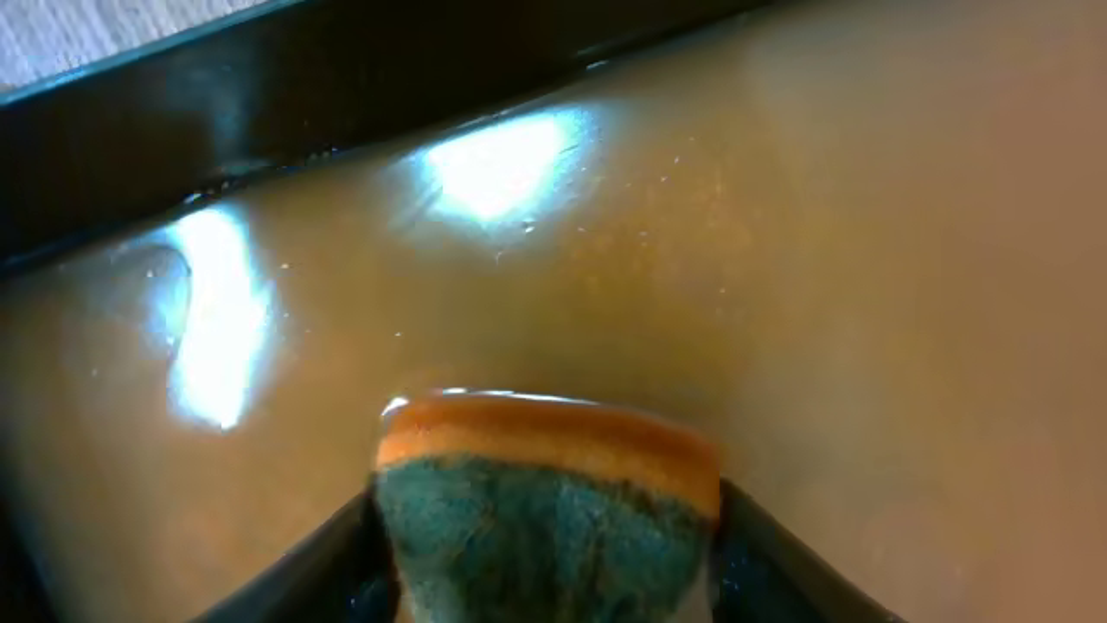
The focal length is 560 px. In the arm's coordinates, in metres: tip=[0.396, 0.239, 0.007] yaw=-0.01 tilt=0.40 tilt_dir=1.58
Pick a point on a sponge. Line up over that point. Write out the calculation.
Sponge: pixel (545, 457)
Going straight down, the gripper lands at: (548, 511)
Gap right in the picture ≈ 0.000 m
Gap up in the picture ≈ 0.014 m
Picture right, in the arm's axes = (cos(yaw), sin(yaw)) = (cos(-0.01), sin(-0.01)) = (1.000, -0.010)
Picture up, in the arm's axes = (-sin(yaw), cos(yaw)) = (0.010, 1.000)
Move = gap right × picture right + gap up × picture up = 0.000 × (1.000, -0.010) + 0.014 × (0.010, 1.000) = (0.000, 0.014) m
New position = tip + move = (0.396, 0.239) + (0.000, 0.014) = (0.396, 0.253) m
Length of the move = √(0.000² + 0.014²) = 0.014 m
Already lined up (within 0.02 m)? 0.014 < 0.02, so yes
